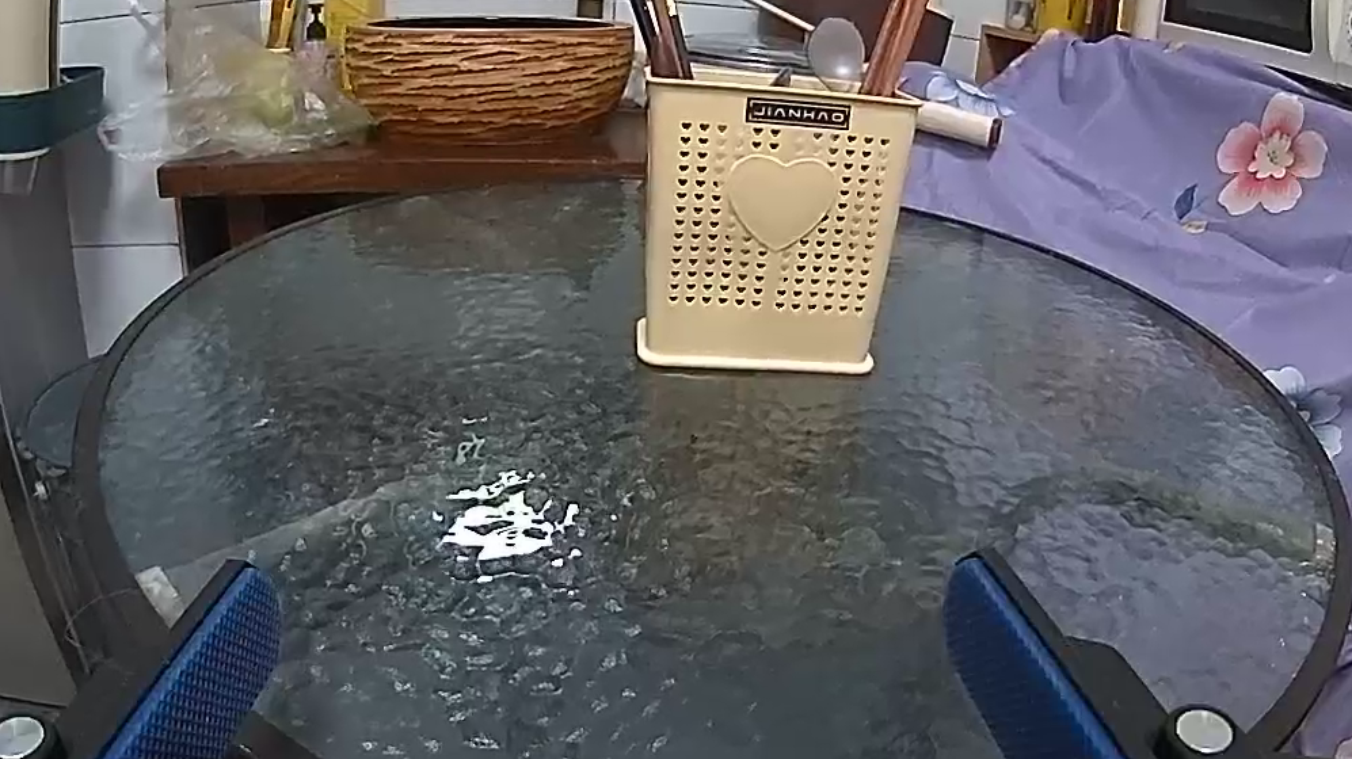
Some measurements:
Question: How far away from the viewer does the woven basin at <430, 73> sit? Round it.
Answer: ~92 cm.

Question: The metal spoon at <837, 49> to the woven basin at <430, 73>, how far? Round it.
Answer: ~59 cm.

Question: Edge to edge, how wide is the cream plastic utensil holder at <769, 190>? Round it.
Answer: ~13 cm.

